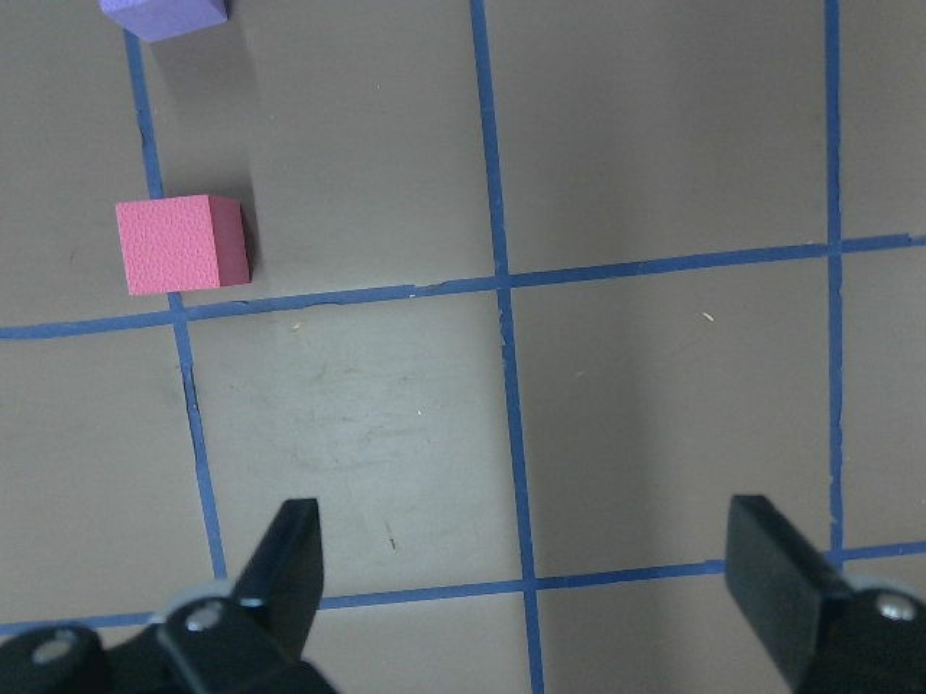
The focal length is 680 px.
Prompt: Sharing only one half of the picture, right or left, which half would mostly leave out the purple block near (152, 22)?
Response: right

Prompt: Which way, left or right, is the correct direction to pan the camera to centre the purple block near (152, 22)?
Response: left

Prompt: Sliding a ruler held flat across the picture from its bottom edge upward, which of the pinkish-red block near (181, 242) or the purple block near (152, 22) does the ruler reach first?
Response: the pinkish-red block

